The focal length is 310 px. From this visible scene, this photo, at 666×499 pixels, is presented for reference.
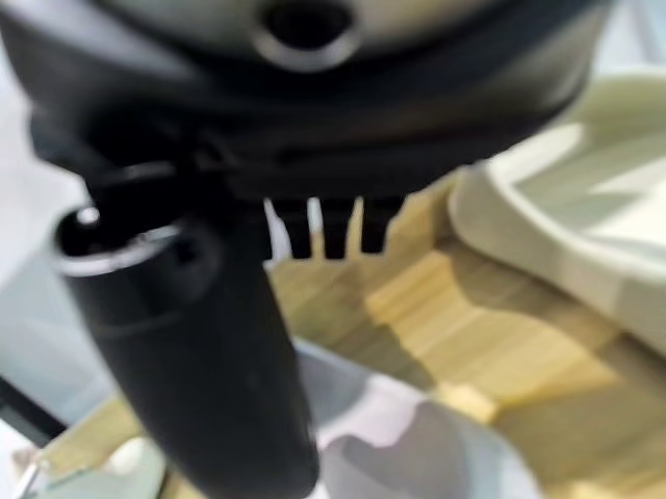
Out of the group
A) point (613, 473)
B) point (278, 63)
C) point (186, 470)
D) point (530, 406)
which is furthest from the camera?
point (530, 406)

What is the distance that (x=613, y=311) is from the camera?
0.398ft

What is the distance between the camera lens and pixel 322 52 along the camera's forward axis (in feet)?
0.135

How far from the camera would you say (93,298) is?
4.8cm

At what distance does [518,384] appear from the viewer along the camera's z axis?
0.146 metres

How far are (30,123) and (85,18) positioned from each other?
0.94 inches

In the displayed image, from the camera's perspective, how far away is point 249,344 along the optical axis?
0.201ft

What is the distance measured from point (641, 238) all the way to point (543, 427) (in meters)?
0.088

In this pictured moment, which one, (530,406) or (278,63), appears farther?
(530,406)

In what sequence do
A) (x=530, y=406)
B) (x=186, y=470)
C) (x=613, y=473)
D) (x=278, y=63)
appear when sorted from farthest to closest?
(x=530, y=406), (x=613, y=473), (x=186, y=470), (x=278, y=63)

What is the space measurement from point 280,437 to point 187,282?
45mm

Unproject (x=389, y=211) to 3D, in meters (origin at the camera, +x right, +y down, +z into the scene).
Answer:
(0.018, -0.015, 0.100)

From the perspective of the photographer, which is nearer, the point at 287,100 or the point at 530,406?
the point at 287,100

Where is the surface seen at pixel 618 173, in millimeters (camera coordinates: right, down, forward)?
(133, -40, 145)

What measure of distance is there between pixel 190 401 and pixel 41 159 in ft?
0.164

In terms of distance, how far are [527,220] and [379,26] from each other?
12.8 centimetres

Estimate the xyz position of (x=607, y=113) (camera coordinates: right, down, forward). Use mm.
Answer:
(129, -68, 146)

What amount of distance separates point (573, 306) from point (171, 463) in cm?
16.9

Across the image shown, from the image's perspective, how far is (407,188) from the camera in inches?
2.48

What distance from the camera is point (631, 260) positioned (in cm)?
11.4

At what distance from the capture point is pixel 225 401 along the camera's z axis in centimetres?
6.2

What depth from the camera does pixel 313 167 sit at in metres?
0.055

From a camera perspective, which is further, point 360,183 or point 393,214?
point 393,214
